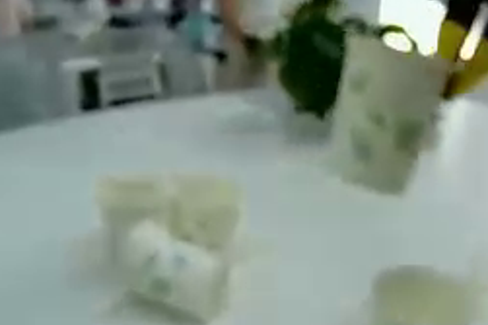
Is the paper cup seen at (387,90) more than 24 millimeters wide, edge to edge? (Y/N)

Y.

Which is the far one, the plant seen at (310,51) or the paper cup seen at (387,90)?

plant

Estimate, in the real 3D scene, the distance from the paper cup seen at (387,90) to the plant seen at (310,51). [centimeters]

65.2

